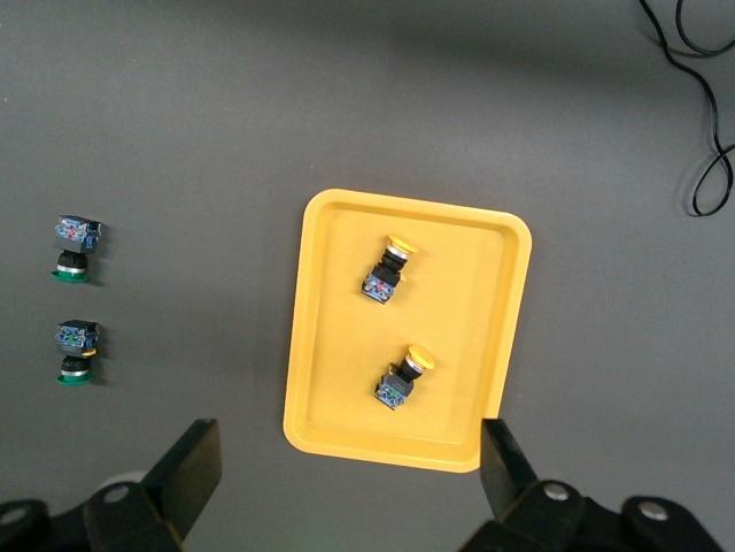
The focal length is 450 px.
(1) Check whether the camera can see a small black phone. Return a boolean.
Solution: False
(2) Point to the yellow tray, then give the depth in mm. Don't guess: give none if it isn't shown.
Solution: x=458, y=334, 562 mm
